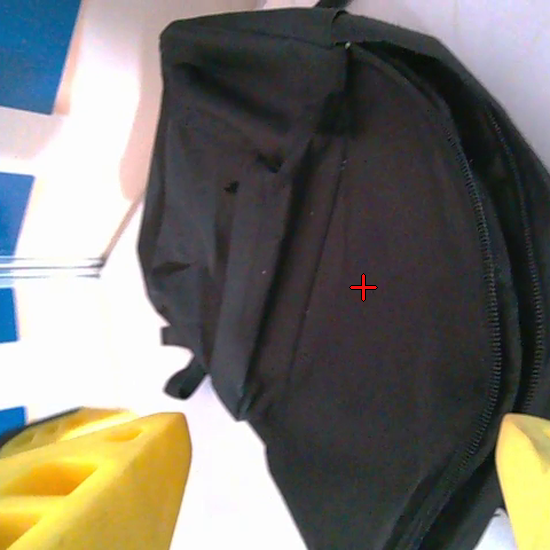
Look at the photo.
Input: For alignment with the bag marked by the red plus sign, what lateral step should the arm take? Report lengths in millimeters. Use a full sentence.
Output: Measured left/right from the fingertips, the bag marked by the red plus sign sits 12 mm right.
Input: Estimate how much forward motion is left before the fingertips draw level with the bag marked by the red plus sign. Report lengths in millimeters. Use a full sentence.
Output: The gripper's remaining advance to be level with the bag marked by the red plus sign is 160 mm.
